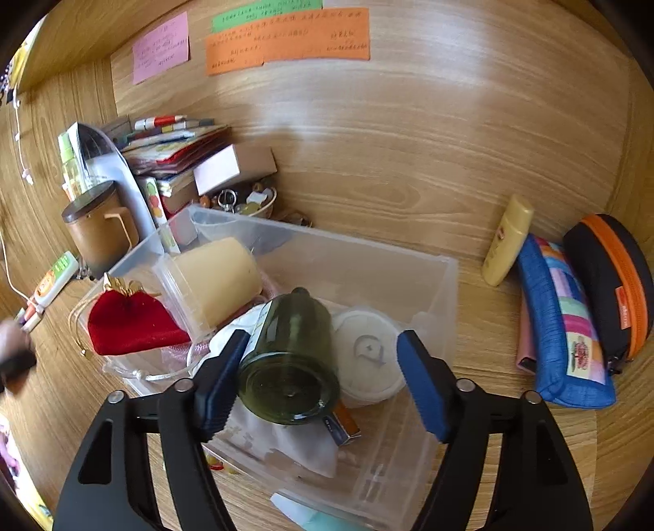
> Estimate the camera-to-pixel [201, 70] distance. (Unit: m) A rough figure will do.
0.22
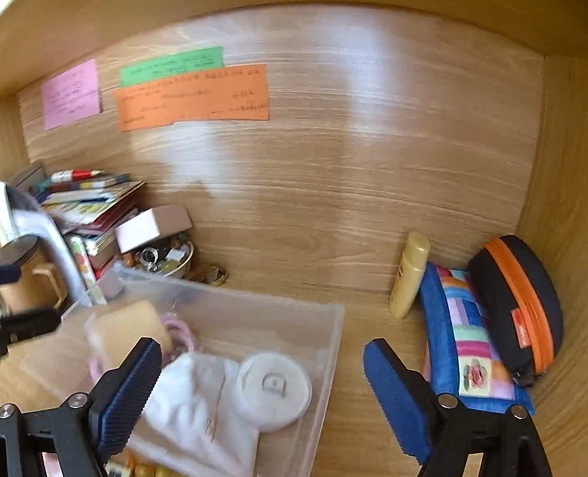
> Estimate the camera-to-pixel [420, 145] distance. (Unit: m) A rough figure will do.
0.27
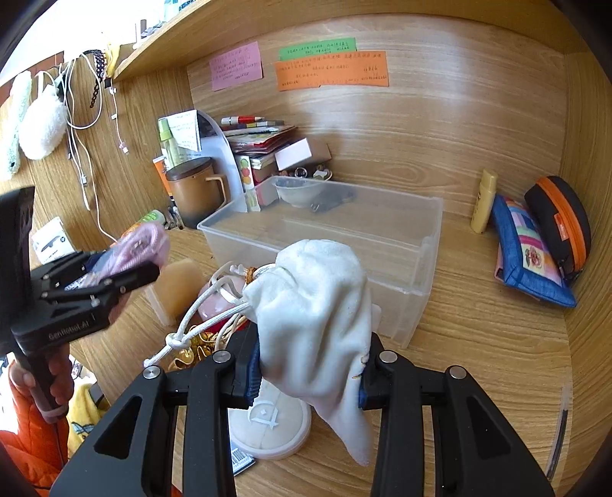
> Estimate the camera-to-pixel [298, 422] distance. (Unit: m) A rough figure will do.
0.13
